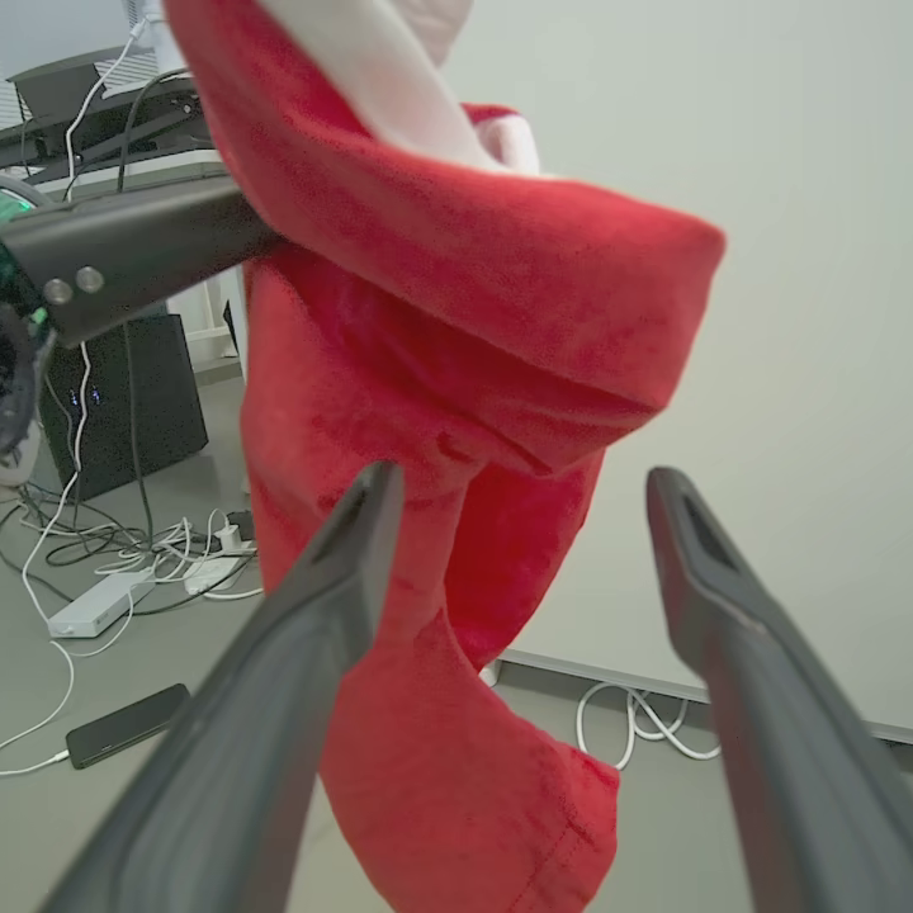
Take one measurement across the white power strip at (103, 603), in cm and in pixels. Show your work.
Actual size: about 21.5 cm
Edges: (57, 638), (152, 568)
Apparent size = sqrt((152 - 57)^2 + (638 - 568)^2) = 118 px
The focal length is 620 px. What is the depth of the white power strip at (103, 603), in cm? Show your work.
Distance = focal length * actual size / apparent size = 620 * 21.5 / 118 = 113.0 cm
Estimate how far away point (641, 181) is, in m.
0.602
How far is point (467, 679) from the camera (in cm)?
16.4
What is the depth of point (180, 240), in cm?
12.4
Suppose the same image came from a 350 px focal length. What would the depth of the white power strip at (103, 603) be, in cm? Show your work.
Distance = focal length * actual size / apparent size = 350 * 21.5 / 118 = 63.8 cm
